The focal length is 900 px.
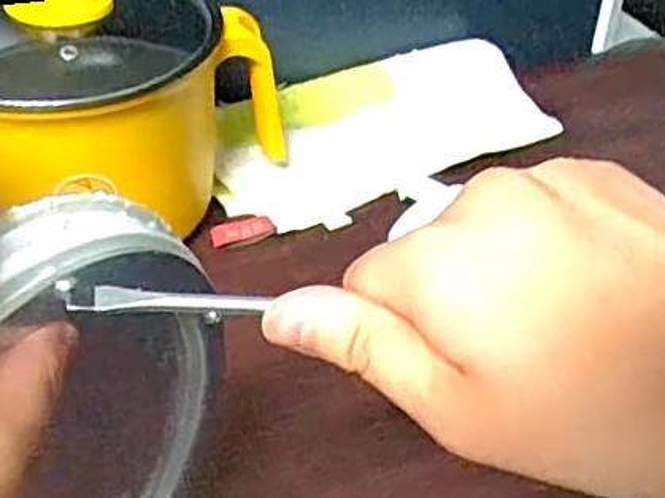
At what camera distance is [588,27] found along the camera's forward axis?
768mm

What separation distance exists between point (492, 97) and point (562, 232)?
50.1 centimetres

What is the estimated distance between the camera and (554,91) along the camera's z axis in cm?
80.8

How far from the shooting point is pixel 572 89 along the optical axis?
0.798 m

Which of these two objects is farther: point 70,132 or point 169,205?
point 169,205

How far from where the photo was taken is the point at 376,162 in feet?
2.059

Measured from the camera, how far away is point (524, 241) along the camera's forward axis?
0.655 ft

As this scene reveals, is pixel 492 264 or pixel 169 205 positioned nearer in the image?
pixel 492 264

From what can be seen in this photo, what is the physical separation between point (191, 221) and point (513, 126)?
0.265 m

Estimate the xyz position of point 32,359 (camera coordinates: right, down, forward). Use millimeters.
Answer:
(-67, 25, 202)

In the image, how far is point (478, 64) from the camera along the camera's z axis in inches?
27.46

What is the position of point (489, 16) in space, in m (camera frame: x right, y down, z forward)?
(0.145, -0.214, 0.825)

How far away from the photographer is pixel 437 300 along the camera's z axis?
0.662ft

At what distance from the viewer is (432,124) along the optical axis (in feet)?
2.159

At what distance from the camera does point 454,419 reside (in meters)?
0.202

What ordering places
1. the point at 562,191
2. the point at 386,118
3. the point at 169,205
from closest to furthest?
the point at 562,191 → the point at 169,205 → the point at 386,118

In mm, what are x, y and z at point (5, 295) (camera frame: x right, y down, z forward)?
(-74, 11, 205)

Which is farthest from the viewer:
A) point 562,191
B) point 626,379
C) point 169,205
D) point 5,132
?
point 169,205

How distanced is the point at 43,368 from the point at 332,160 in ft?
1.400

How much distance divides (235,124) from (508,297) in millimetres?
456

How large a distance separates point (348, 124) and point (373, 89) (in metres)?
0.044

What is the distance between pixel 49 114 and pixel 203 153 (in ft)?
0.358

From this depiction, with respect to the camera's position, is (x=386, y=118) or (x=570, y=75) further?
(x=570, y=75)
